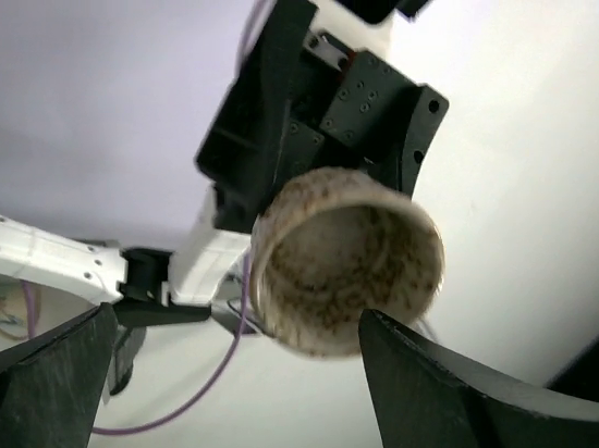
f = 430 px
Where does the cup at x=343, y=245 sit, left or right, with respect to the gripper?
Right
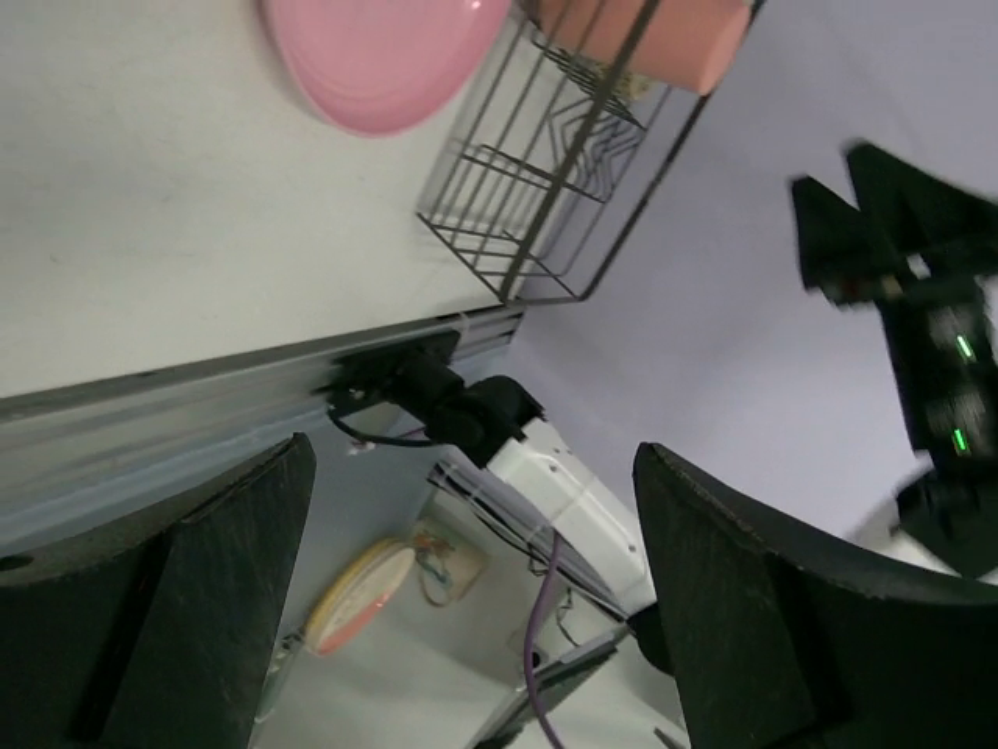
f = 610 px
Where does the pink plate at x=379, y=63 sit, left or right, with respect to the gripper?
Left
